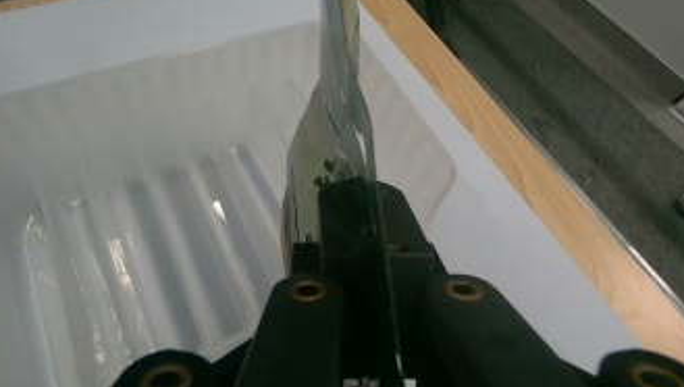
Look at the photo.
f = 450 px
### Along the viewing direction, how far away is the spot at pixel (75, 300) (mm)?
251 millimetres

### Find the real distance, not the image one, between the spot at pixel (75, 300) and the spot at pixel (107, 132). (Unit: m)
0.098 metres

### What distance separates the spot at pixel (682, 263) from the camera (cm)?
116.3 centimetres

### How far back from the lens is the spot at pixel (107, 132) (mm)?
247 millimetres

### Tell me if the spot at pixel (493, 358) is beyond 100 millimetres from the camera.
No

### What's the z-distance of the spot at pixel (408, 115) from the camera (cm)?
25.1 centimetres

